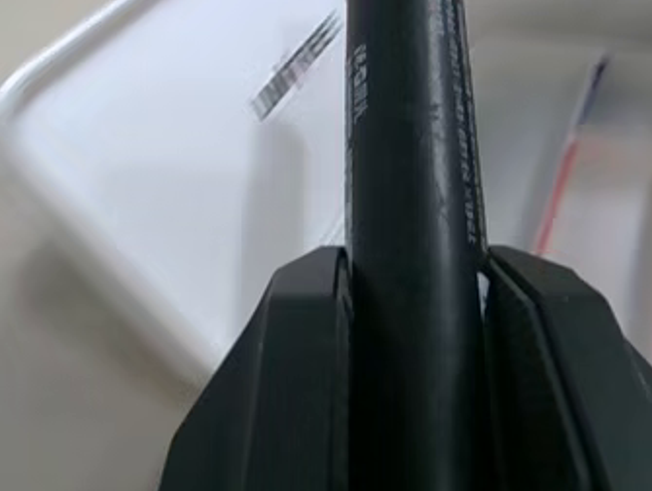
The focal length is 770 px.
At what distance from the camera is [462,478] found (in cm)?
7.4

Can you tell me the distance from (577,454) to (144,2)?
14.5 cm

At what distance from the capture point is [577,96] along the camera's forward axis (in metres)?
0.27

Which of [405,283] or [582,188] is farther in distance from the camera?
[582,188]

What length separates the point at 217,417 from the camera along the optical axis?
2.60 inches

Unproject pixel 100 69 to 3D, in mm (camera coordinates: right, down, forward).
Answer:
(-47, -37, 163)

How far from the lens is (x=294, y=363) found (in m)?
0.07

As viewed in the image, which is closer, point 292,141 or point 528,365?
point 528,365

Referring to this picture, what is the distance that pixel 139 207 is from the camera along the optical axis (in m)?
0.16

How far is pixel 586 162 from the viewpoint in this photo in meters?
0.24

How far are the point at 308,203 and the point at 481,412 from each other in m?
0.12

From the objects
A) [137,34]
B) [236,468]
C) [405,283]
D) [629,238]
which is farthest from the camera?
[629,238]

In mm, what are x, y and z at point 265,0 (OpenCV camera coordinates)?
(-16, -64, 199)

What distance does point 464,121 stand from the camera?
10.7 cm

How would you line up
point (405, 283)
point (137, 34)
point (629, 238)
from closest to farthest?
point (405, 283) → point (137, 34) → point (629, 238)

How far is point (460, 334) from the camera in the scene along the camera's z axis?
0.271 feet

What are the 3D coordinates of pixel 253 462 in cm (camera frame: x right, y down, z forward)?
(-0.6, 1.7, 6.1)

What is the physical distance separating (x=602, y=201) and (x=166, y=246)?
13.3cm

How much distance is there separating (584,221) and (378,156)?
138mm

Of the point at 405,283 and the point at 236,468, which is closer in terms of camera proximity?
the point at 236,468

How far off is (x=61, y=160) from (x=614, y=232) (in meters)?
0.15

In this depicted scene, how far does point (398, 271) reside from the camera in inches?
3.47

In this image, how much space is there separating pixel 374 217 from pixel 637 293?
13.0 centimetres
